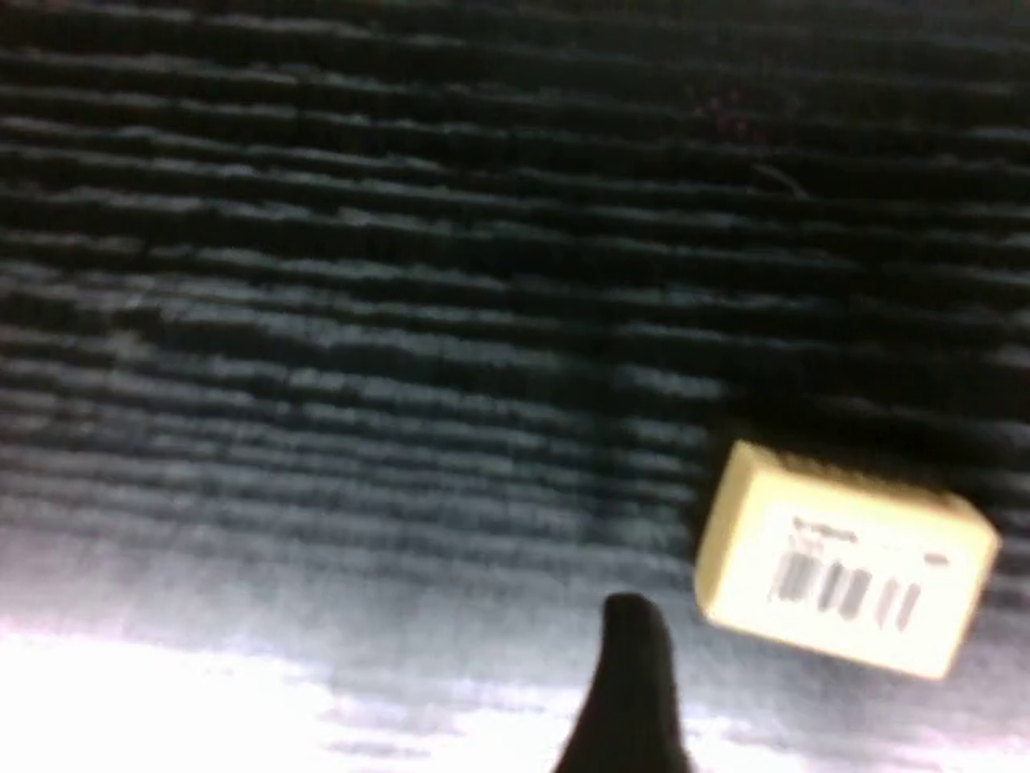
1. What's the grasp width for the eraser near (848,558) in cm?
2.5 cm
